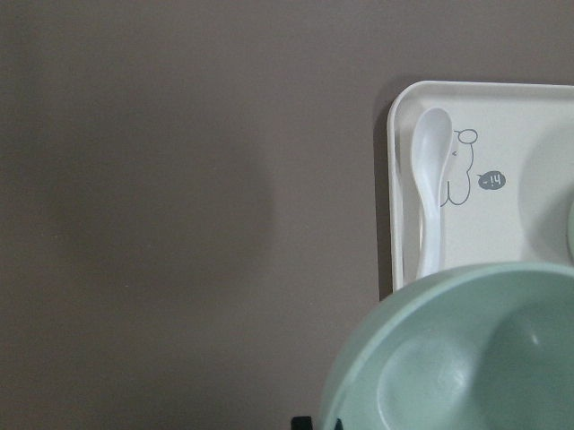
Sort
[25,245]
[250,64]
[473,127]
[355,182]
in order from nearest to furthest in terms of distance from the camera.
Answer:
[25,245] → [250,64] → [355,182] → [473,127]

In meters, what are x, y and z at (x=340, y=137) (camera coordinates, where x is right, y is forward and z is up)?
(0.040, 0.317, 0.061)

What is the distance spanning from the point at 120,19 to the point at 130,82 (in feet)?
0.13

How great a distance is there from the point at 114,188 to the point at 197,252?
0.07 m

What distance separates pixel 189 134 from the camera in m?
0.28

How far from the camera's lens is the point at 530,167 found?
1.210ft

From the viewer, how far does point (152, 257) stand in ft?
0.93

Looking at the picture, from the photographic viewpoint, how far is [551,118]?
1.224 ft

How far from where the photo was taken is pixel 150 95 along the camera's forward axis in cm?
27.7

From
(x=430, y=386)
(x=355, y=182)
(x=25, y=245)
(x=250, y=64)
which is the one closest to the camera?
(x=430, y=386)

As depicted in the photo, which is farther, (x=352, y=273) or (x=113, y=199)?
(x=352, y=273)

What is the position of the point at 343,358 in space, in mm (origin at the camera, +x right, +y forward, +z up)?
(23, 169, -57)

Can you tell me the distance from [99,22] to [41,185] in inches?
4.34

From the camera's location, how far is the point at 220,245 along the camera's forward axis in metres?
0.29

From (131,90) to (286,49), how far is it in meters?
0.11

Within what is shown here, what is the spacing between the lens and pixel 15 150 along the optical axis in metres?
0.26

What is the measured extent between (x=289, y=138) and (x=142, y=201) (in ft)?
0.37

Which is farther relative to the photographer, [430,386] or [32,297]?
[32,297]

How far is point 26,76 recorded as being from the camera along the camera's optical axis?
25.6cm

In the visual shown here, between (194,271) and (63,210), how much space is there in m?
0.09

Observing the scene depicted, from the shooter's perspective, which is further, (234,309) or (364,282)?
(364,282)

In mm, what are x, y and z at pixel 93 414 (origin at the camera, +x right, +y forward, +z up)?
(-129, 276, -131)

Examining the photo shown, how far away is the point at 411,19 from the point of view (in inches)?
12.97
